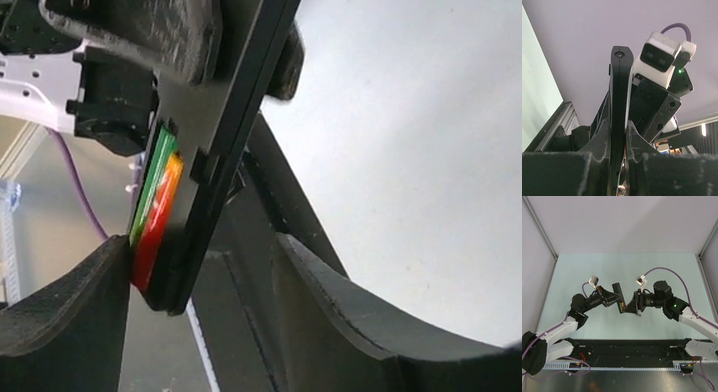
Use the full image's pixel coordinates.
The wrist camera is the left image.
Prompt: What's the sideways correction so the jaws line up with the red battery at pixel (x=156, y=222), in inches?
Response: 0.5 inches left.

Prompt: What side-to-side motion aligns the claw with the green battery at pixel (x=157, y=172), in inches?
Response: 0.5 inches left.

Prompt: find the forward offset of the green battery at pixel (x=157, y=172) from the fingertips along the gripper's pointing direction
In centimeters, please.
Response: 0.8 centimeters.

